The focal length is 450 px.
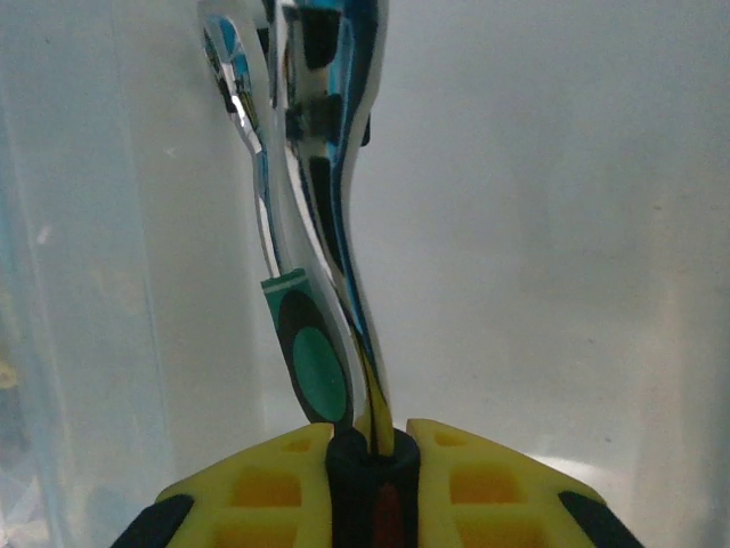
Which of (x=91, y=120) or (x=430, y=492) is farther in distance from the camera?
(x=91, y=120)

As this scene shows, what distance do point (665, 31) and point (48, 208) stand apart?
0.973 ft

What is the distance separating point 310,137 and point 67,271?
251 mm

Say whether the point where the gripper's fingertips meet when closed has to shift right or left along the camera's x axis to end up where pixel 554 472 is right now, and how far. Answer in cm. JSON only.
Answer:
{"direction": "right", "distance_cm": 2.7}

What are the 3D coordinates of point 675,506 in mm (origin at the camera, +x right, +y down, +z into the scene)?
(81, 59, 115)

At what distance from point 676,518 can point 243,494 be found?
11.5cm

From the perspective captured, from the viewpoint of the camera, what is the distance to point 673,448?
11.3 cm

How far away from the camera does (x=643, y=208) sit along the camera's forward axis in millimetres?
106

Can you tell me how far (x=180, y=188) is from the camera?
192mm

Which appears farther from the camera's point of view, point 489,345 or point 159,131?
point 159,131

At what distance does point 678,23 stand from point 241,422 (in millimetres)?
203

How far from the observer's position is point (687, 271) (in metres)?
0.104

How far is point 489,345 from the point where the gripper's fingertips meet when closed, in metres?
0.055

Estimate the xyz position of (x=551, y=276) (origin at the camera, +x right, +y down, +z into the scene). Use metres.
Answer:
(0.050, 0.000, 0.120)

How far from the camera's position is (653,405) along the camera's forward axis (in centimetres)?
11.3

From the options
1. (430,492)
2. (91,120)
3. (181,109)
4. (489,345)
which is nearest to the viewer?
(430,492)

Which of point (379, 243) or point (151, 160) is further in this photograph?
point (151, 160)

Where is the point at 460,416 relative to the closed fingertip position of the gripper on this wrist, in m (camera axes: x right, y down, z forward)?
(0.029, 0.010, 0.050)

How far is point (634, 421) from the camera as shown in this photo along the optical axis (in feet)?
0.382

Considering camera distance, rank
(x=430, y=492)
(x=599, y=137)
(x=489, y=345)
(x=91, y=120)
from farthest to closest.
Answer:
(x=91, y=120)
(x=489, y=345)
(x=599, y=137)
(x=430, y=492)

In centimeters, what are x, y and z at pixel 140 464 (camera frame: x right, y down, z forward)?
(-13.2, 10.8, 25.9)

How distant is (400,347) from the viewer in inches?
5.89

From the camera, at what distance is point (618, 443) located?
119mm

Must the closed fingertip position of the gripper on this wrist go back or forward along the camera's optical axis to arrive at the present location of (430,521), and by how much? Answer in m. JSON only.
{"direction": "back", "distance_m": 0.037}

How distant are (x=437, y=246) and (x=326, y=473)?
82 mm

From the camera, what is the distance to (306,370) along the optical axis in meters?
0.146

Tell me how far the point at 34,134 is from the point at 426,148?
0.238m
